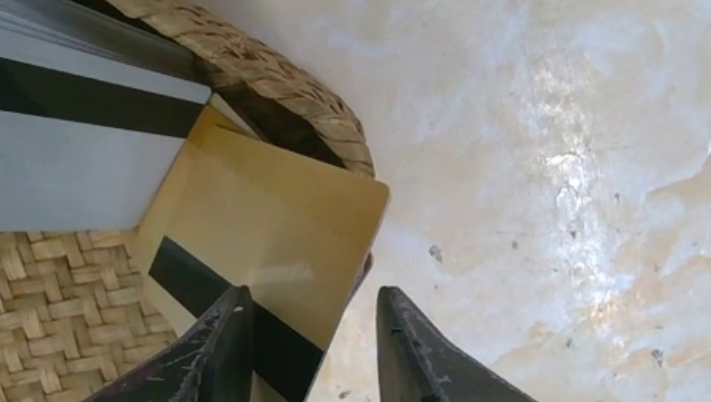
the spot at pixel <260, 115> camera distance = 205 mm
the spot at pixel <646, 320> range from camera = 229 mm
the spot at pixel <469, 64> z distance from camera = 210 mm
